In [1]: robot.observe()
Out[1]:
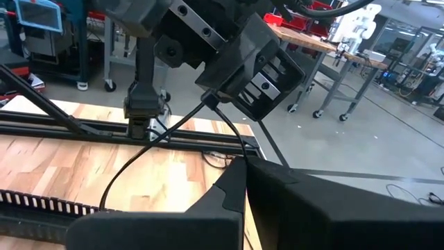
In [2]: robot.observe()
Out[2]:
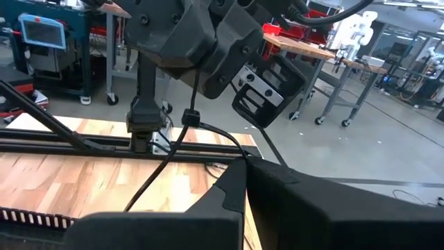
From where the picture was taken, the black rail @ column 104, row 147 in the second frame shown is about 60.4 cm away.
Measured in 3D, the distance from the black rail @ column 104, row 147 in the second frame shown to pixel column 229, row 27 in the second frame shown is 56.8 cm.
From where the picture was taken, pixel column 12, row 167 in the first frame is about 46.8 cm away.
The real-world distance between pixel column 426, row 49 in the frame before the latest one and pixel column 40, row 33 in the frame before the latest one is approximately 739.3 cm.
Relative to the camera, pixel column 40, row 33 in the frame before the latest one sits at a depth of 204.6 cm.
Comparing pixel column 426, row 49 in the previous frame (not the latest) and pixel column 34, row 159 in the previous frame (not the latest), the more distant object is pixel column 426, row 49 in the previous frame (not the latest).
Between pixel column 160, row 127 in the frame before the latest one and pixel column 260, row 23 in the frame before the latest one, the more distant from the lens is pixel column 160, row 127 in the frame before the latest one.
